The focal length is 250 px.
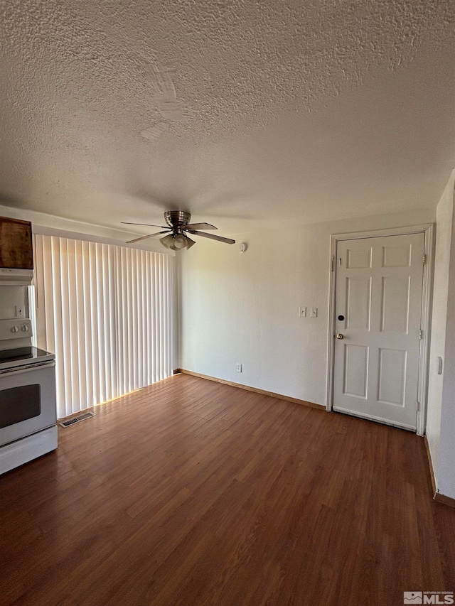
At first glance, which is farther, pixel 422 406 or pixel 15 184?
pixel 422 406

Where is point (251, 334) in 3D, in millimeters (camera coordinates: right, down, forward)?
(349, 469, 3652)

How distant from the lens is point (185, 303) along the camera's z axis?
14.4 feet

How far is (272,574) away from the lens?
1.32m

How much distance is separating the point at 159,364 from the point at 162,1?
404 cm

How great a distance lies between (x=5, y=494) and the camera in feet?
5.99

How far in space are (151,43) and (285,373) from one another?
3.31 meters

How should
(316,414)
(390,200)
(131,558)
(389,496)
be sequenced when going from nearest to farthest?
(131,558) → (389,496) → (390,200) → (316,414)

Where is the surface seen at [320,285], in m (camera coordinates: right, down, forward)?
(1.15, -0.21, 3.06)

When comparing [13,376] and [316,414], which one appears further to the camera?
[316,414]

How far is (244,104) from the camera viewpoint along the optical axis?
3.59ft

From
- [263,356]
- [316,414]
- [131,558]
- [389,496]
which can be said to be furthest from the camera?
[263,356]

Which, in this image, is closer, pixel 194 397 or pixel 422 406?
pixel 422 406

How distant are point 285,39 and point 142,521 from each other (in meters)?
2.52

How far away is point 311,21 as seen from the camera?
0.75 metres

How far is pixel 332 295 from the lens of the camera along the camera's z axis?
9.75 feet

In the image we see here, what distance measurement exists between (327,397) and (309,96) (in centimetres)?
299

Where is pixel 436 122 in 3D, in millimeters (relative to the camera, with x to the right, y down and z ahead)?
(1009, -870, 1200)

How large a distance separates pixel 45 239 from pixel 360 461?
3.82 m

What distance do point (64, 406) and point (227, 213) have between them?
9.58 feet

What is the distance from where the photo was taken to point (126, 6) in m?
0.70

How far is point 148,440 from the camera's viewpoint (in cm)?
247

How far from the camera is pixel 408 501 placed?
1766 millimetres
